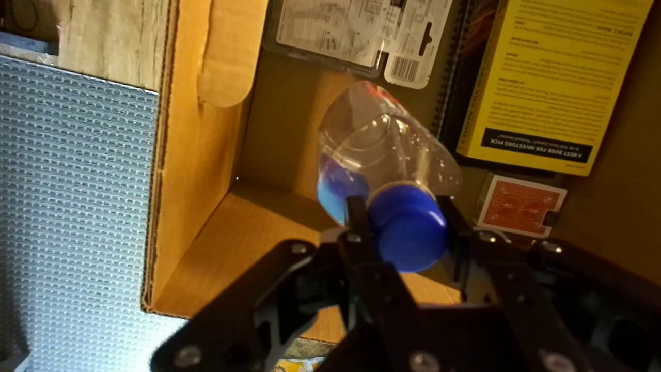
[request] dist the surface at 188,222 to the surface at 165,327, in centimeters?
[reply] About 141.2 centimetres apart.
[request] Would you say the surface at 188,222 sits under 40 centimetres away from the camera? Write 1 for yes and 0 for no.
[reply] 1
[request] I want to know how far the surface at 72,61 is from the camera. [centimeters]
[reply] I'd estimate 115.3 centimetres.
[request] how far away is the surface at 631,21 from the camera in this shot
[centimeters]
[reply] Maybe 37.0 centimetres.
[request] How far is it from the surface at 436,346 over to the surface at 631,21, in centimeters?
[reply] ~44.6 centimetres
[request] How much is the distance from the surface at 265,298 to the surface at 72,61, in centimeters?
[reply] Best guess: 137.4 centimetres.
